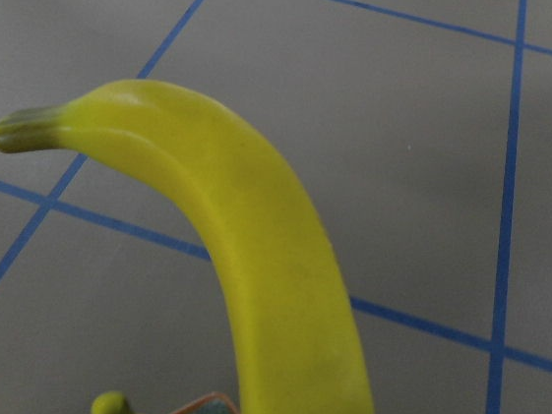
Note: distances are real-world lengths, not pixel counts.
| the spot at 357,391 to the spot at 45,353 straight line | 32.2 cm |
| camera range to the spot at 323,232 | 11.5 cm |
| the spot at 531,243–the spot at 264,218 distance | 38.8 cm |
